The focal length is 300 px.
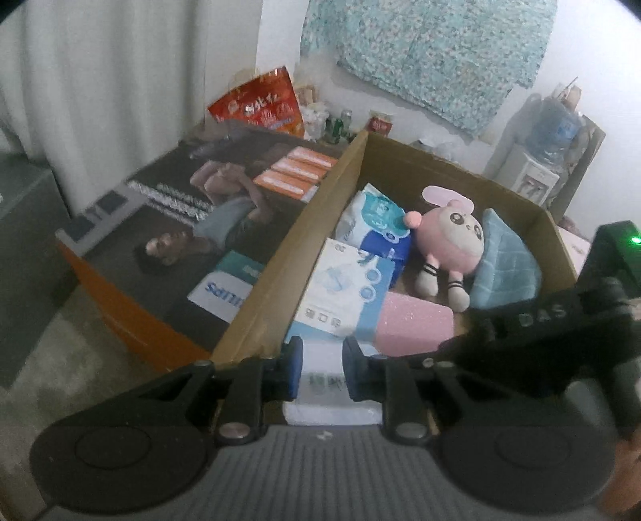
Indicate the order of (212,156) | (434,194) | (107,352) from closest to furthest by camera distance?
(434,194) → (212,156) → (107,352)

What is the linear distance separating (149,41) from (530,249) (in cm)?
126.5

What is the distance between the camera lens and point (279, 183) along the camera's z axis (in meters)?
0.524

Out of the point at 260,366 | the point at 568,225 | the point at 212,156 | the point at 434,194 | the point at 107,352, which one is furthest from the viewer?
the point at 568,225

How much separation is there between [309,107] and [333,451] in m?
1.749

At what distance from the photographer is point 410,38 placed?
122.4 centimetres

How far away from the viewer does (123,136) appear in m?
0.839

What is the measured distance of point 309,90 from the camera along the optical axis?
150.0cm

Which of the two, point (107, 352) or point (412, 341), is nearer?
point (412, 341)

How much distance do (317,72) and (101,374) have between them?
1767 millimetres

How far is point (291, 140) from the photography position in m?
0.643

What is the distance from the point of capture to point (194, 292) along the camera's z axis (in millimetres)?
349

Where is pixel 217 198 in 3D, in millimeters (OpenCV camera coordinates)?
(-176, -121, 467)

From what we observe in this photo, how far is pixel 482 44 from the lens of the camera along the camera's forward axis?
3.688 ft

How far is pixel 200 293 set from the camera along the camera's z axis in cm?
34.9

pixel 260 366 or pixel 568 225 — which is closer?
pixel 260 366

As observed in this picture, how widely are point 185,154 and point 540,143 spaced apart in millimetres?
1752

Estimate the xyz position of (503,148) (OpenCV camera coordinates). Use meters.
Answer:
(1.115, -0.766, 1.519)

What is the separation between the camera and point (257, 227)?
17.37 inches

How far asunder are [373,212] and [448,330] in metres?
0.160

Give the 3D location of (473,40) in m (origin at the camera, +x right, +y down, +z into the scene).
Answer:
(0.817, -1.267, 1.128)

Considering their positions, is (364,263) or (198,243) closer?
(364,263)

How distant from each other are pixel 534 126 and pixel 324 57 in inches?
50.30
